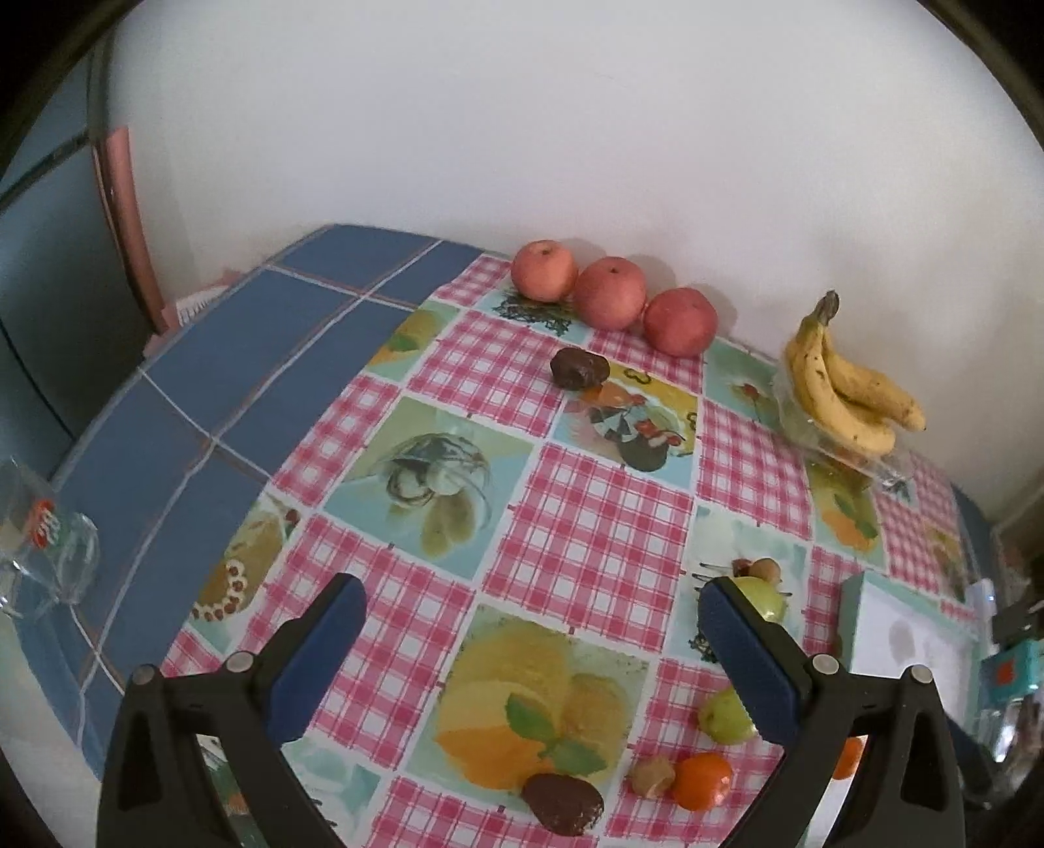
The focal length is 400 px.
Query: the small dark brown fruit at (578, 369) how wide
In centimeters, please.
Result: Best guess: 3.4 centimeters.
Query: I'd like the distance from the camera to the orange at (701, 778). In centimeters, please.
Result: Close to 15.4 centimeters.
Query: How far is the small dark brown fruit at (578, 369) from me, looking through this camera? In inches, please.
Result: 12.2 inches or so.
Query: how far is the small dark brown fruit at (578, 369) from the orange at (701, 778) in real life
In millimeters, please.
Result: 298 millimeters or so.
